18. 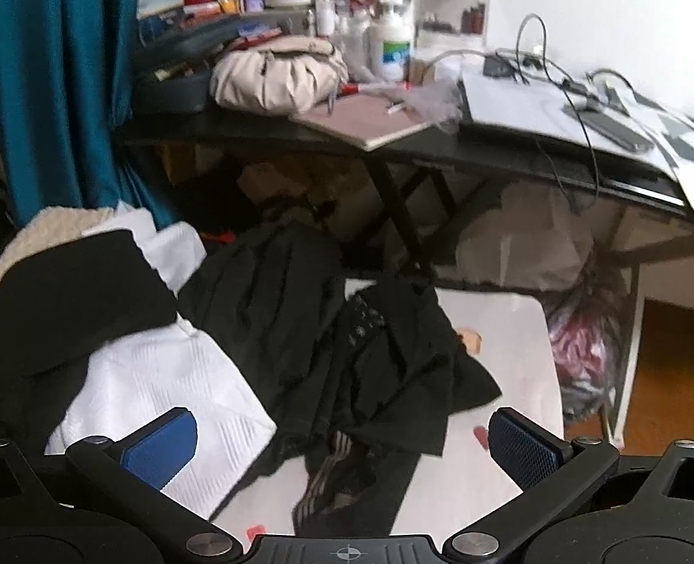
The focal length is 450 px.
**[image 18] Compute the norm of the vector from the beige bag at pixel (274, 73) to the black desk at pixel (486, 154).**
The 3D distance between the beige bag at pixel (274, 73) and the black desk at pixel (486, 154) comes to 34.4 cm.

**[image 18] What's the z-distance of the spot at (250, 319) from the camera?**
The spot at (250, 319) has a depth from the camera of 56.1 cm.

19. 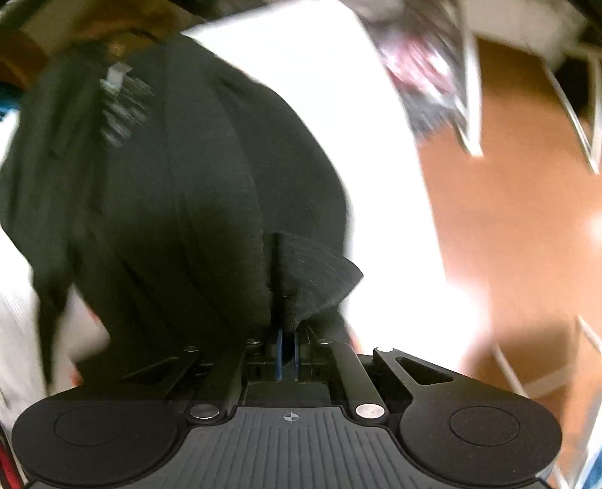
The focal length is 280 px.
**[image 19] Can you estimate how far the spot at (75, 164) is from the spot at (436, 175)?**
As the crow flies, the spot at (436, 175) to the spot at (75, 164) is 75.3 cm.

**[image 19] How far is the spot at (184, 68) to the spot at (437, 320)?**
The estimated distance from the spot at (437, 320) to the spot at (184, 68) is 25.9 cm.

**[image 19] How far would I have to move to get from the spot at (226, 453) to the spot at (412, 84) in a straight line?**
The distance separating the spot at (226, 453) and the spot at (412, 84) is roughly 69.3 cm.

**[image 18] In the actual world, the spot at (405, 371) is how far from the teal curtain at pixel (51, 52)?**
The real-world distance between the spot at (405, 371) and the teal curtain at pixel (51, 52) is approximately 68.2 cm.

